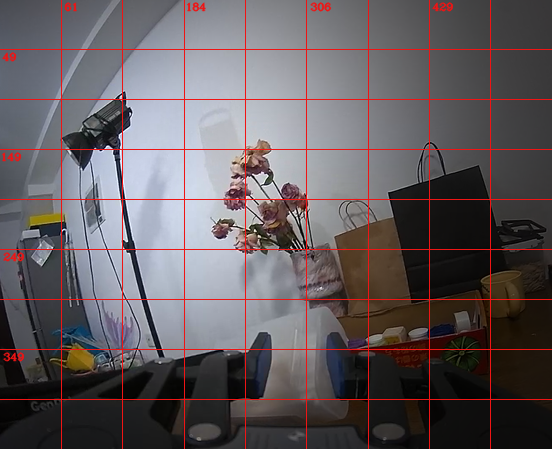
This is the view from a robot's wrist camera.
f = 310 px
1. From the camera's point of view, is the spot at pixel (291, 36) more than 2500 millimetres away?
No.
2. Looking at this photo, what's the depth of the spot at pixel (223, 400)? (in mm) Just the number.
64
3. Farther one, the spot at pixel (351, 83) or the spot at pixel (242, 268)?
spot at pixel (242, 268)
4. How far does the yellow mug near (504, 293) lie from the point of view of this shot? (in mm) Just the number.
480
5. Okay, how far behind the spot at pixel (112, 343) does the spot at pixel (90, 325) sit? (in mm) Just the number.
325
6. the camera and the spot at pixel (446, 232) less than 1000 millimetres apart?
Yes.
